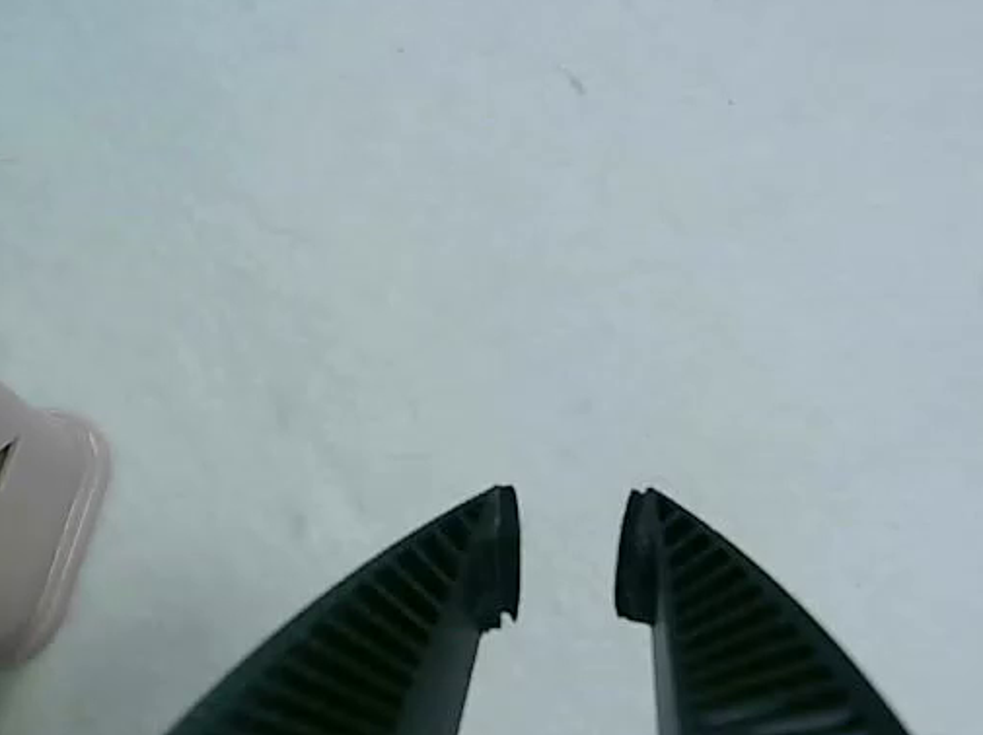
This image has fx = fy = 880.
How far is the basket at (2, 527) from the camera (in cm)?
23.4
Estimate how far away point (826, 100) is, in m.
0.32
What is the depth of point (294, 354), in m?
0.28
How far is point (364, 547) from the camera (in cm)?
25.9
